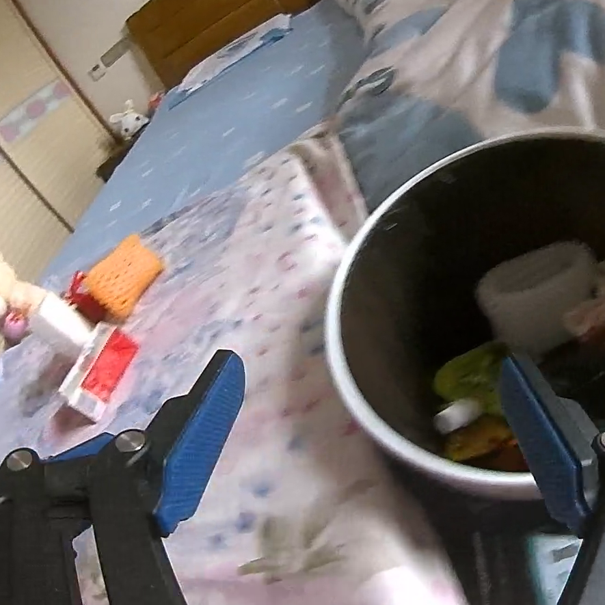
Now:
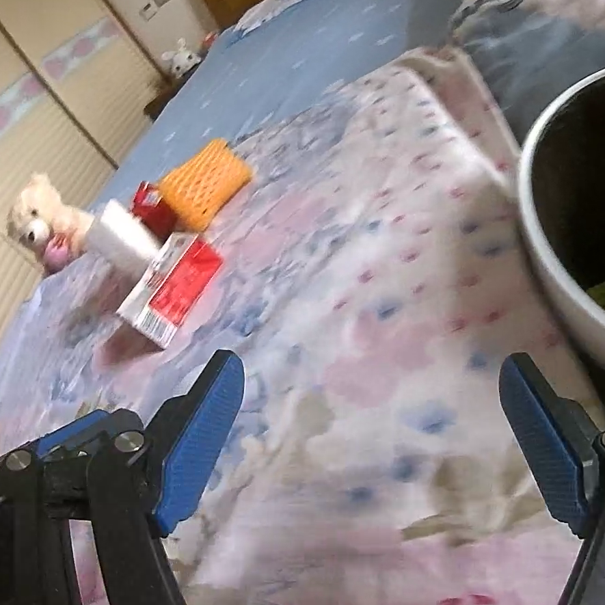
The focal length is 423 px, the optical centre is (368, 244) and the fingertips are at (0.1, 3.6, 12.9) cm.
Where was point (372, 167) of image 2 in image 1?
[249, 264]
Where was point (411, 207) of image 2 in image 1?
[268, 307]
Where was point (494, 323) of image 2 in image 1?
[309, 412]
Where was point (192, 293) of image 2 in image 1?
[116, 375]
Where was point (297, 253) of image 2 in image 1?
[188, 344]
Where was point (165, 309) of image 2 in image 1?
[95, 388]
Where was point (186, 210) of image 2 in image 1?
[109, 301]
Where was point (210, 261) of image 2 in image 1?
[127, 348]
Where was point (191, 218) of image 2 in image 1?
[114, 308]
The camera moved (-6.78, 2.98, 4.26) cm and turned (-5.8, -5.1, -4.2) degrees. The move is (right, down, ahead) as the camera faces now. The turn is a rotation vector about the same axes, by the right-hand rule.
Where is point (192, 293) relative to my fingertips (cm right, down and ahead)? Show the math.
In image 1: (116, 375)
Lens distortion: too large to triangulate
Estimated depth ~ 28.9 cm
Right of the camera ~ -12.9 cm
Down from the camera ~ 3.6 cm
Offset = (right, down, depth) - fingertips = (-12.9, 3.6, 28.9) - (0.1, 3.6, 12.9) = (-13.0, 0.0, 16.0) cm
Between the fingers? no
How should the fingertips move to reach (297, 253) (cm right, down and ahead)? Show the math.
In image 1: (188, 344)
Lens distortion: too large to triangulate
Estimated depth ~ 26.3 cm
Right of the camera = (x - centre x) * depth / focal length = (297 - 368) * 26.3 / 423 = -4.4 cm
Down from the camera = (y - centre y) * depth / focal length = (253 - 244) * 26.3 / 423 = 0.6 cm
Offset = (right, down, depth) - fingertips = (-4.4, 0.6, 26.3) - (0.1, 3.6, 12.9) = (-4.5, -3.0, 13.4) cm
Between the fingers? no
